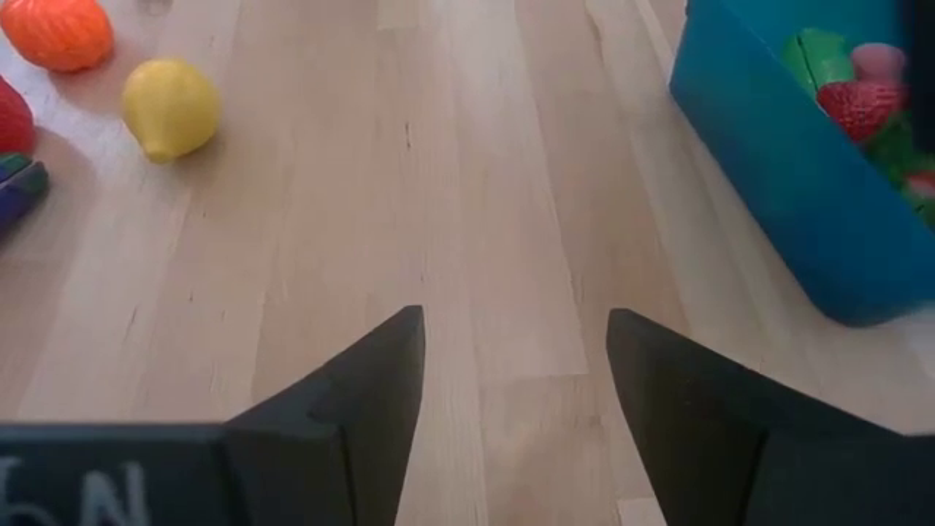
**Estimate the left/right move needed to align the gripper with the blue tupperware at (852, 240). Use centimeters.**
I'd say 15cm to the right.

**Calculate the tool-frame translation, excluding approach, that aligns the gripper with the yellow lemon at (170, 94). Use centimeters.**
Go 16cm to the left and 5cm up.

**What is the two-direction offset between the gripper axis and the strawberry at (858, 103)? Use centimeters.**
Move the gripper 17cm to the right and 5cm up.

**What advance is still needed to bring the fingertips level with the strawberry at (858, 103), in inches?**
The strawberry at (858, 103) is 5in ahead.

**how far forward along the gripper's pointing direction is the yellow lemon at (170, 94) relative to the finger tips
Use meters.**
About 0.15m, forward only.

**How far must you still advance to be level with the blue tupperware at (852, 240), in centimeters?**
9cm along the approach axis.

